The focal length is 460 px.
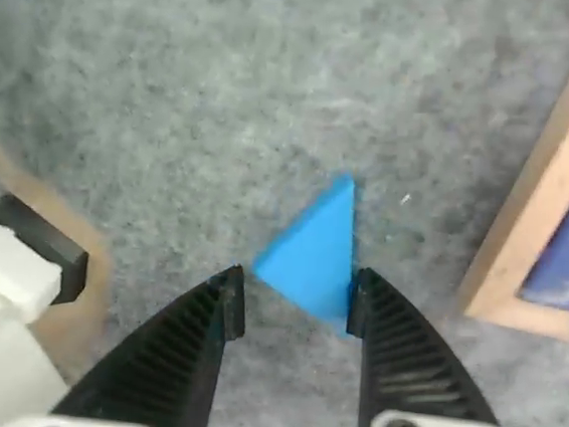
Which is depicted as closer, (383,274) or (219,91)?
(219,91)

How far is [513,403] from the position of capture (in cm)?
15.9

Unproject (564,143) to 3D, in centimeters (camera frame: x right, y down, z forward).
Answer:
(6.1, -1.5, 10.2)

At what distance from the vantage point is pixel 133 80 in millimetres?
103

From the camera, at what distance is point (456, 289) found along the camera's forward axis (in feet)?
0.439

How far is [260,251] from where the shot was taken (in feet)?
0.414

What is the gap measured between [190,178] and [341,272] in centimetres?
4.7

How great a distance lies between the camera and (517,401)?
6.23 inches

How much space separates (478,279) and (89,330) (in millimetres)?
113

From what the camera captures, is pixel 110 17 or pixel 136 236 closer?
pixel 110 17

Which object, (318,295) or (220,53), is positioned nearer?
(220,53)

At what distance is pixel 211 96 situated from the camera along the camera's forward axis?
105 millimetres

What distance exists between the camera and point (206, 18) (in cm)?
9.7

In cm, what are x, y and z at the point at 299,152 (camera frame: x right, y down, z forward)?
(0.4, -1.5, 11.2)

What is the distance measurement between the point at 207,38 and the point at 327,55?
27 mm

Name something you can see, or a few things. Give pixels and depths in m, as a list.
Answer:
- blue triangle [313, 249]: 0.119 m
- tray [525, 231]: 0.114 m

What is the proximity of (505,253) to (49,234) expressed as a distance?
0.389ft

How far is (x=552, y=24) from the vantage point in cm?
9.9
